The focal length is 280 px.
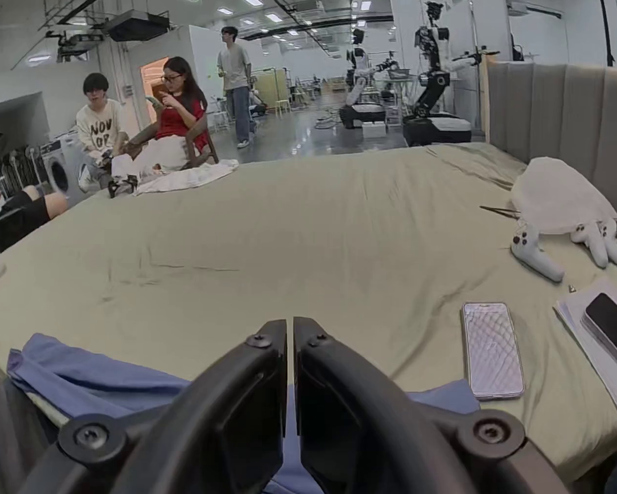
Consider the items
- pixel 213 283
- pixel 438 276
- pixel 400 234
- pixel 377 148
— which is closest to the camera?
pixel 438 276

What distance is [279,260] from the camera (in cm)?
53.2

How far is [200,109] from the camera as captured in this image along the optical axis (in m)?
1.590

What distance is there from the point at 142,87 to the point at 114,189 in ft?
23.893

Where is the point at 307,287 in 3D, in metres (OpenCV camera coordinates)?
(-0.002, 0.068, 0.461)

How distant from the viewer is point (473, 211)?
577 millimetres

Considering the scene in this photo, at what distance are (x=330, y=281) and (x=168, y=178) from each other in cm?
101.1

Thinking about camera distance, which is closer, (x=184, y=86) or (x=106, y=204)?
(x=106, y=204)

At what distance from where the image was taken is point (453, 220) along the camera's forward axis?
567 millimetres

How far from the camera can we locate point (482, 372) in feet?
0.904

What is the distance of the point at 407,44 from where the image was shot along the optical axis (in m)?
4.402

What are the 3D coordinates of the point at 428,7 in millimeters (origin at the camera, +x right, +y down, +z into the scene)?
(1221, -2221, 1815)

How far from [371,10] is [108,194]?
25.116 ft

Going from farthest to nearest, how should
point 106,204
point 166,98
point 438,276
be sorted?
point 166,98 > point 106,204 > point 438,276

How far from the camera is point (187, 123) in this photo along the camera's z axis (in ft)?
5.046

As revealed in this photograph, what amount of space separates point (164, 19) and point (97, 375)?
827.6cm

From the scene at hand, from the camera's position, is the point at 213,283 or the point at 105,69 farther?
the point at 105,69

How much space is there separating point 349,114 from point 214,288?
4.012 m

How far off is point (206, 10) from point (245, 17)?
1.155 m

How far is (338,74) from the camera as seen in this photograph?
6.128 m

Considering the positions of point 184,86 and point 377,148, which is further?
point 377,148

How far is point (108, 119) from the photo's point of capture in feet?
5.511

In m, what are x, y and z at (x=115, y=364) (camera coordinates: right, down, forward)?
(-0.280, 0.188, 0.331)
